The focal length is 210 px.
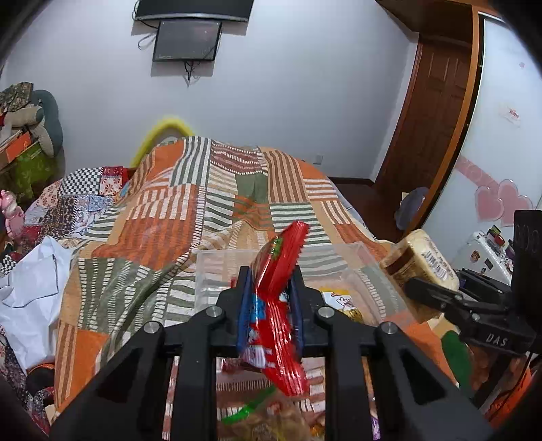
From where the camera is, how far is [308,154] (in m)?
1.756

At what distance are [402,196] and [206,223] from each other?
202.2 cm

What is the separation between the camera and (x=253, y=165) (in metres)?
0.668

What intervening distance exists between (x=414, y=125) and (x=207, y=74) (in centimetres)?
189.1

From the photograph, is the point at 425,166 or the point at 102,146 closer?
the point at 102,146

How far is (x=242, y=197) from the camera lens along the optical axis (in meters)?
0.546

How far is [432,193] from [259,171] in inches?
43.71

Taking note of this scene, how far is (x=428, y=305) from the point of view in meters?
0.114

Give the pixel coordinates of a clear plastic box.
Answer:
(217, 268)

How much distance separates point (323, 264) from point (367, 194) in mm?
2029

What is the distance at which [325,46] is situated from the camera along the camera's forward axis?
1.141 meters

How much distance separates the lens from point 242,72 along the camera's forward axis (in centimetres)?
112.7

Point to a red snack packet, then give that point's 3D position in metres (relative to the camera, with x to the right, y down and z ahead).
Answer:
[276, 305], at (0.002, 0.041, 0.094)

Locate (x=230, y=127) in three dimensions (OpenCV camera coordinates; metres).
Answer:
(-0.291, -0.651, 1.361)

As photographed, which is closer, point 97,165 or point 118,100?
point 118,100

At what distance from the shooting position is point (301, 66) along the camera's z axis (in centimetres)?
121.6

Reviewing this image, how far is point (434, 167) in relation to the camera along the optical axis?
143.7 centimetres

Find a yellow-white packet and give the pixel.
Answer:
(340, 300)

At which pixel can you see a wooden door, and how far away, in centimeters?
[430, 126], 138.7 centimeters

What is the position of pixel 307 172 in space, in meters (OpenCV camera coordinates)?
(0.124, -0.159, 0.698)
